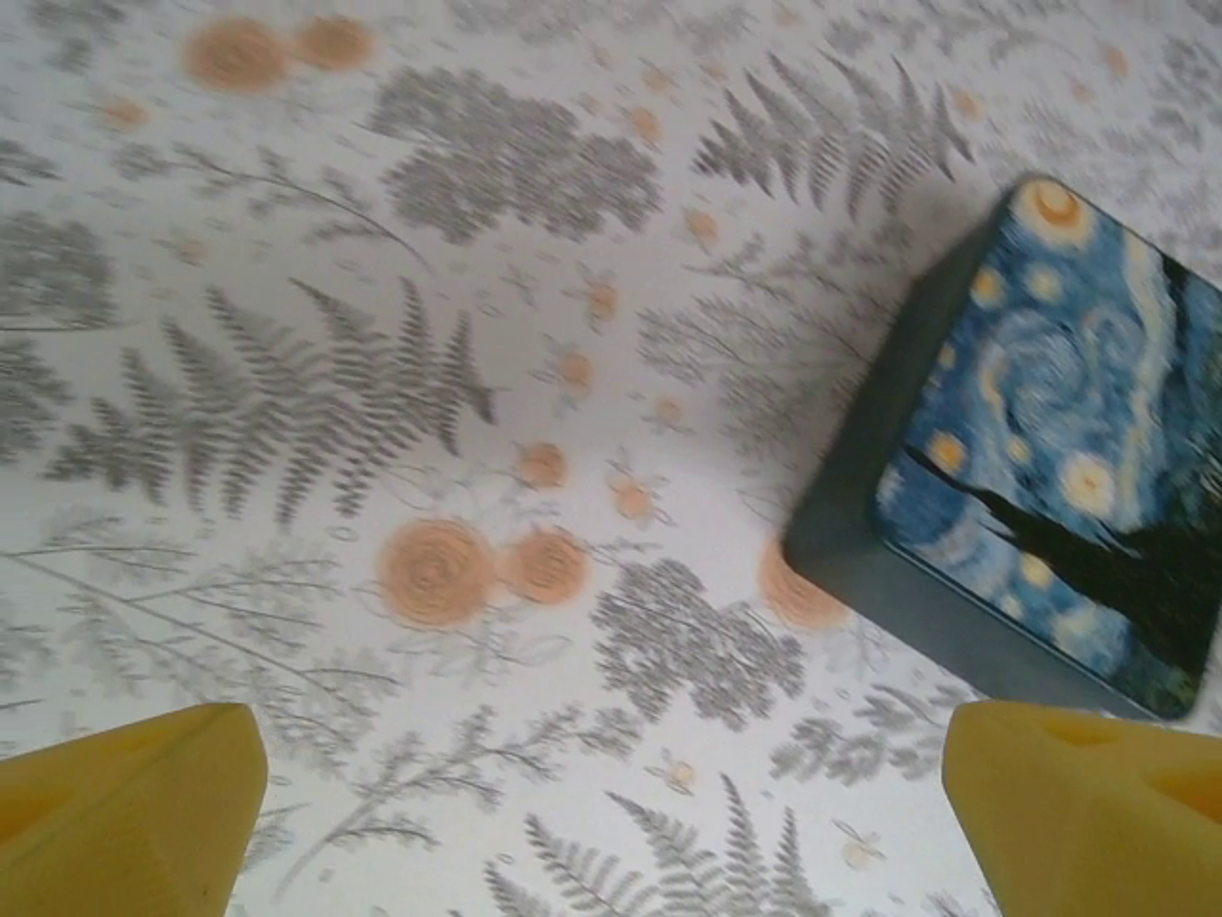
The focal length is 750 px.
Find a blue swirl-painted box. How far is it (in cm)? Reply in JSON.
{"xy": [1012, 505], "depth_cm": 24.4}
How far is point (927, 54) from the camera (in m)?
0.40
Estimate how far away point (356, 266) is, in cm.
30.1
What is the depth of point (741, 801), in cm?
27.3
